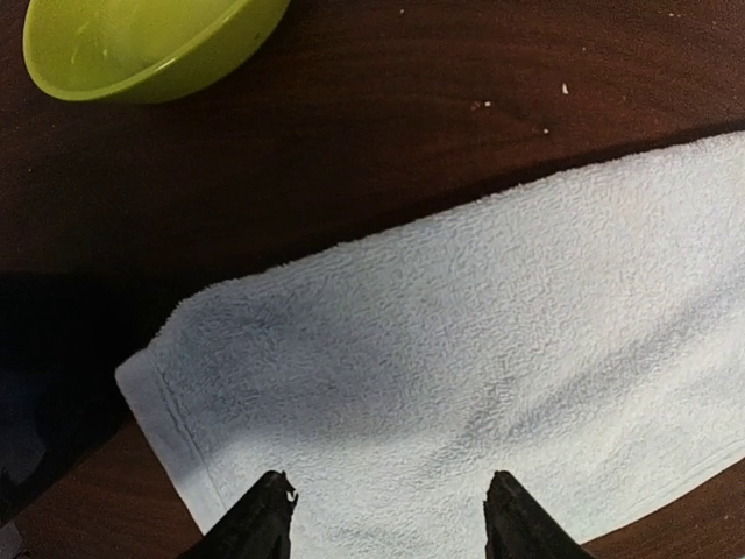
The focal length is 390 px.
Would turning the camera left swing it away from or toward the cream-white towel at (544,331)?
a) toward b) away from
Answer: b)
For a person standing where the camera is and facing the same way, which hand, left or right, is farther from the cream-white towel at (544,331)?
a) left b) right
Answer: a)
